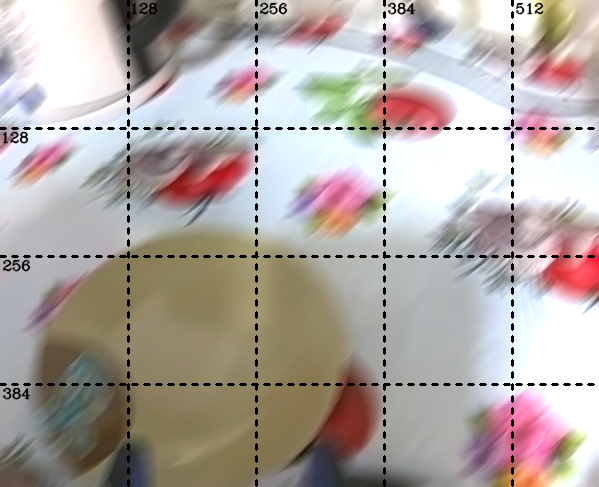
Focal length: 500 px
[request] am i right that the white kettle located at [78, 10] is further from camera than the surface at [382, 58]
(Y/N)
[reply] N.
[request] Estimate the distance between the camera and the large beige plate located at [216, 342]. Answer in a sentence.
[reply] That's 0.237 metres.
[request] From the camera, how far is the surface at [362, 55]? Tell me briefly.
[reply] 0.441 metres, roughly.
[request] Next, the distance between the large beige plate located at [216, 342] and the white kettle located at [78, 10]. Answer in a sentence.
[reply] It comes to 0.286 metres.
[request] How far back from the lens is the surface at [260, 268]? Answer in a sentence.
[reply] I'd say 0.253 metres.
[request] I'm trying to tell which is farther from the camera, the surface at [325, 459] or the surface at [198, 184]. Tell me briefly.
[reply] The surface at [198, 184], I'd say.
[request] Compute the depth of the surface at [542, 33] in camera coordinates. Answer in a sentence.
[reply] Its depth is about 0.411 metres.
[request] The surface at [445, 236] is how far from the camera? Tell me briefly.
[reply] Somewhere near 0.280 metres.
